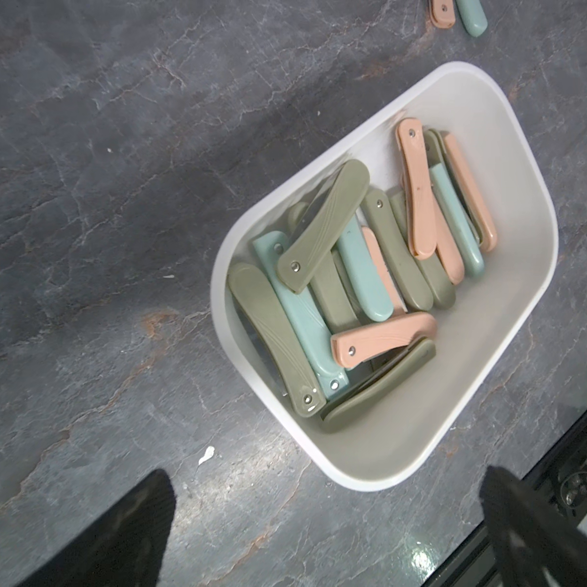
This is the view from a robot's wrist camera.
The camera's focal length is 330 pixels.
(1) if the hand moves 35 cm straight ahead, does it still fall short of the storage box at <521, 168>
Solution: No.
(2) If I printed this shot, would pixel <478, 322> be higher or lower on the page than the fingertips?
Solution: Higher.
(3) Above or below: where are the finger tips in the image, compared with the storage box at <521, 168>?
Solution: Below.
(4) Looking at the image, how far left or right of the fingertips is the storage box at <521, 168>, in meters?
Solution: Right 0.147 m.
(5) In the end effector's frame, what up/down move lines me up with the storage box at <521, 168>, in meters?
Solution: Up 0.058 m.
